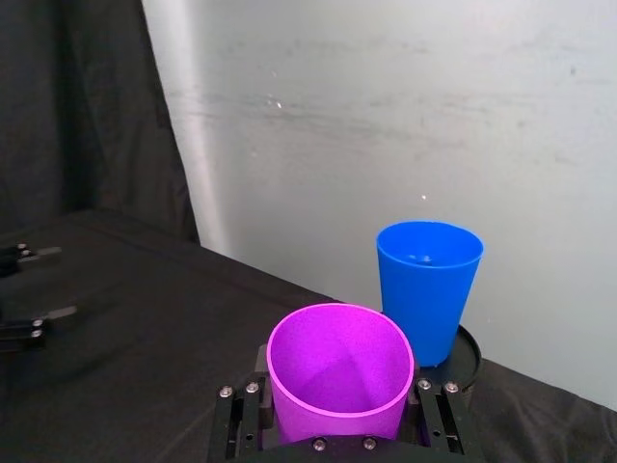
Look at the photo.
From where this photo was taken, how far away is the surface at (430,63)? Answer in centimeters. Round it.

58

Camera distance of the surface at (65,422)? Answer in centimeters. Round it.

33

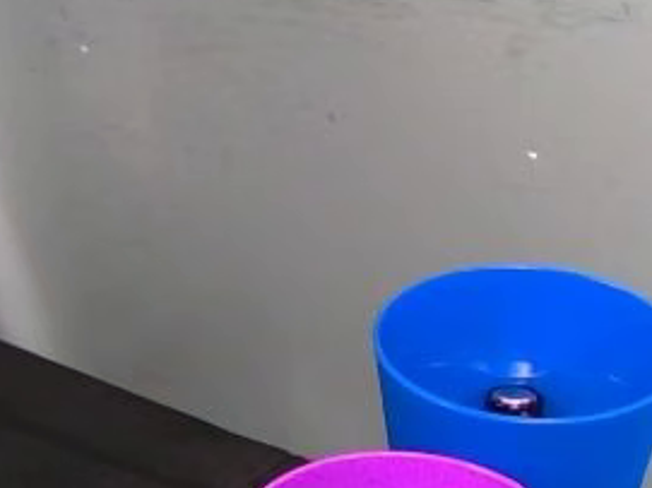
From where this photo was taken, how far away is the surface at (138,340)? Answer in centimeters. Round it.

96

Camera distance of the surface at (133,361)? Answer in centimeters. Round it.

98

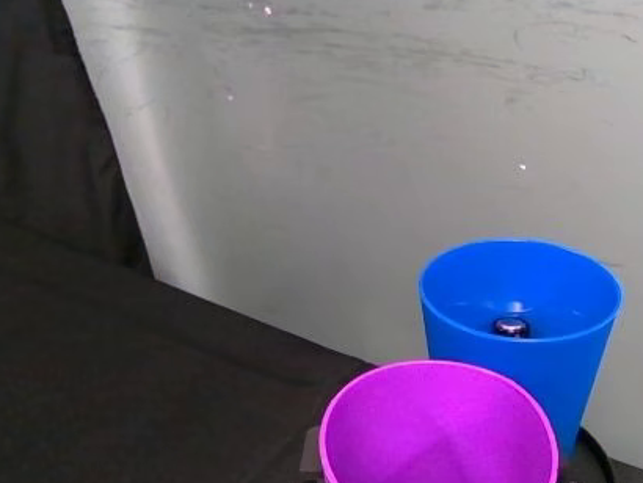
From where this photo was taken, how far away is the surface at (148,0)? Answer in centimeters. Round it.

84

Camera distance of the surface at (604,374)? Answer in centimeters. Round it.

66

